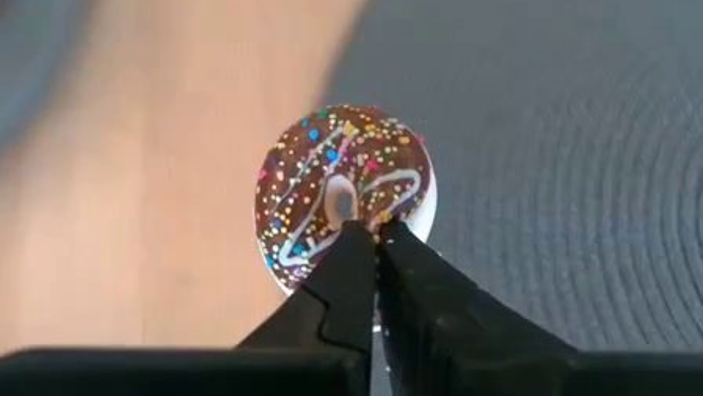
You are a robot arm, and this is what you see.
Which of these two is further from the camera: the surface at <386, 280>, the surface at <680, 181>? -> surface at <680, 181>
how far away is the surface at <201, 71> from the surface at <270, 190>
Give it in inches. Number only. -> 3.6
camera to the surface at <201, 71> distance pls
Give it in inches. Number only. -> 7.5
